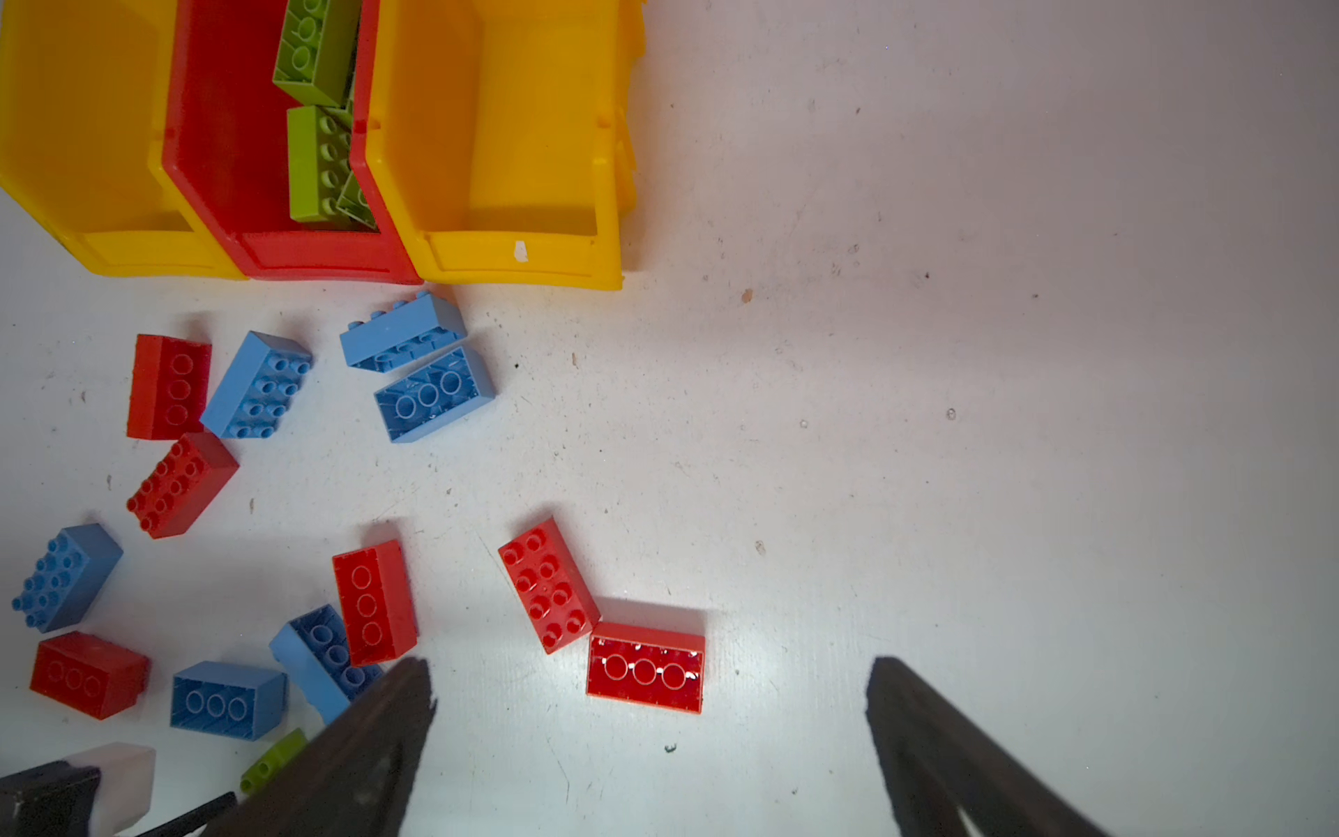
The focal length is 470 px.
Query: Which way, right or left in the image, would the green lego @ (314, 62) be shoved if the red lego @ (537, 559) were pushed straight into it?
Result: left
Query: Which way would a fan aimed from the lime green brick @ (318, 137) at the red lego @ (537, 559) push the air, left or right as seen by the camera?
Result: right
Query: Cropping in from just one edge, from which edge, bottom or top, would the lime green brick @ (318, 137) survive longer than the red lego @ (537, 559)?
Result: bottom
